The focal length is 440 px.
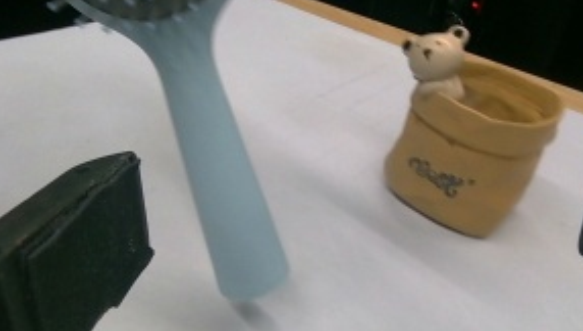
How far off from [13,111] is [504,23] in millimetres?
1772

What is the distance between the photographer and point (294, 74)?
40.9 centimetres

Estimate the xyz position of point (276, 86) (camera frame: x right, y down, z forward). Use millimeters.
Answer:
(-13, -69, 388)

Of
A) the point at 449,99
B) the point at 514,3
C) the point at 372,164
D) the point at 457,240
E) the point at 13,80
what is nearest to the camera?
the point at 449,99

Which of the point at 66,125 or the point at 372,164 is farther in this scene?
the point at 66,125

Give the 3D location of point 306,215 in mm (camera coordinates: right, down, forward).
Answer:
(9, 29, 260)

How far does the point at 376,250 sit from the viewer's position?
23.8cm

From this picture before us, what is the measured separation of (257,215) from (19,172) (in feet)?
0.612

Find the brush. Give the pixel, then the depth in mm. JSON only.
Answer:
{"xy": [202, 144], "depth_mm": 166}

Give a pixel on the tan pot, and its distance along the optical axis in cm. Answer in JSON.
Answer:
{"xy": [469, 164], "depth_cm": 22.1}

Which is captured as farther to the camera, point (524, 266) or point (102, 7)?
point (524, 266)

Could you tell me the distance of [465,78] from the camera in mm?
259

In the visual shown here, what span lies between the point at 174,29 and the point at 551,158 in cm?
28.6

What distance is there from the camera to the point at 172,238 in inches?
9.57

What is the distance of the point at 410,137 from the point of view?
0.245 metres

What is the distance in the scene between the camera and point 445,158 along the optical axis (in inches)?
9.00

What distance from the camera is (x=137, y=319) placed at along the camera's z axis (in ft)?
0.667

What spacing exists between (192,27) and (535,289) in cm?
20.4

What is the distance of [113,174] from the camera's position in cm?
8.0
